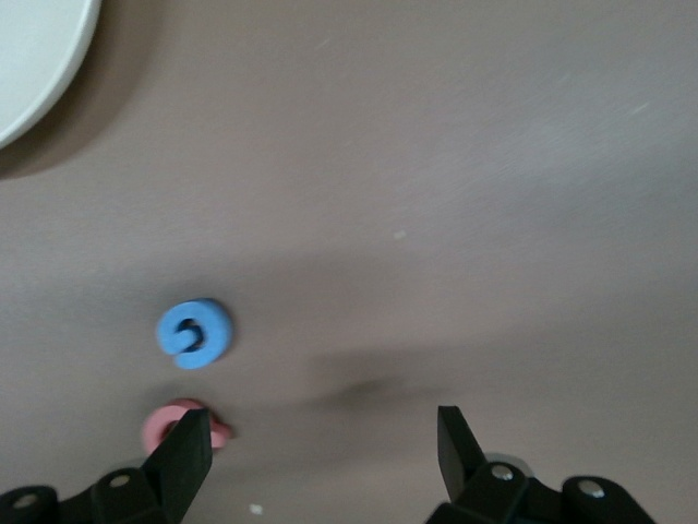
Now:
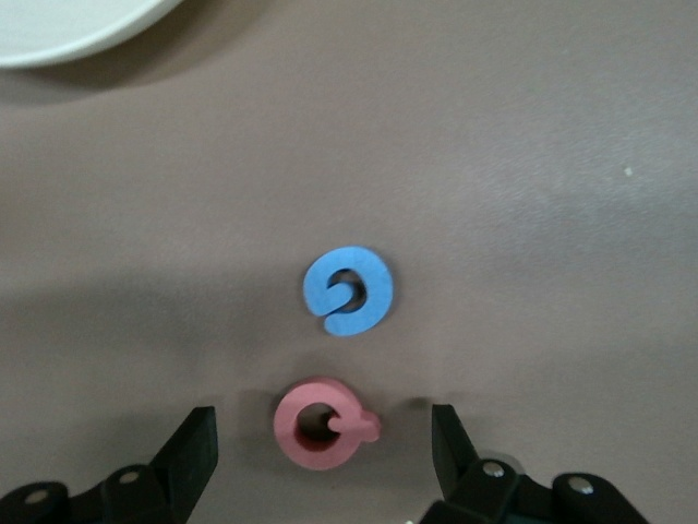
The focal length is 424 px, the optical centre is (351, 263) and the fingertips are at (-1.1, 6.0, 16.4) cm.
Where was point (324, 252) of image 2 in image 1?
[175, 304]
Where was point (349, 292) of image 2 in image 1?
[193, 335]
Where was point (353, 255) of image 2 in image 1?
[193, 308]
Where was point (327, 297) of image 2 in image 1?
[175, 341]
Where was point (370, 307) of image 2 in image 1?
[209, 346]
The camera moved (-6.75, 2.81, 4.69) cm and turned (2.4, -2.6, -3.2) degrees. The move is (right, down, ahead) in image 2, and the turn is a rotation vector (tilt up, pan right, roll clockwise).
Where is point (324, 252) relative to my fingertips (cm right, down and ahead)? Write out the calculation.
In image 1: (175, 304)
Lens distortion: small
Without the rotation = (175, 304) rotated by (-2.4, 2.6, 3.2) degrees = (194, 312)
Shift in x = 194 - 324 = -130 px
Pixels from centre = 194 - 351 = -157 px
Depth = (focal length * move right - pixels from centre * move ahead) / shift = (424 * (-6.75) - (-157) * 4.69) / (-130) = (-2862 - (-736.33)) / (-130) = -2125.67 / (-130) = 16.4 cm
Right of the camera = (x - centre x) * depth / focal length = (324 - 351) * 16.4 / 424 = -1.0 cm
Down from the camera = (y - centre y) * depth / focal length = (252 - 263) * 16.4 / 424 = -0.4 cm
From the fingertips = (right, down, depth) - fingertips = (-1.0, -0.4, 16.4) - (-1.1, 6.0, 16.4) = (0.1, -6.4, 0.0) cm
Would closing now pinch that exact spot? no
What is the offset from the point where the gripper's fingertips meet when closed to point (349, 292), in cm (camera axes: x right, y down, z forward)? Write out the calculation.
In image 1: (193, 335)
Lens distortion: small
Without the rotation = (193, 335) rotated by (-2.4, 2.6, 3.2) degrees = (209, 344)
Shift in x = 209 - 349 = -140 px
Pixels from centre = 209 - 351 = -142 px
Depth = (focal length * move right - pixels from centre * move ahead) / shift = (424 * (-6.75) - (-142) * 4.69) / (-140) = (-2862 - (-665.98)) / (-140) = -2196.02 / (-140) = 15.7 cm
Right of the camera = (x - centre x) * depth / focal length = (349 - 351) * 15.7 / 424 = -0.1 cm
Down from the camera = (y - centre y) * depth / focal length = (292 - 263) * 15.7 / 424 = 1.1 cm
From the fingertips = (right, down, depth) - fingertips = (-0.1, 1.1, 15.7) - (-1.1, 6.0, 16.4) = (1.0, -4.9, -0.7) cm
Would closing now pinch that exact spot? no
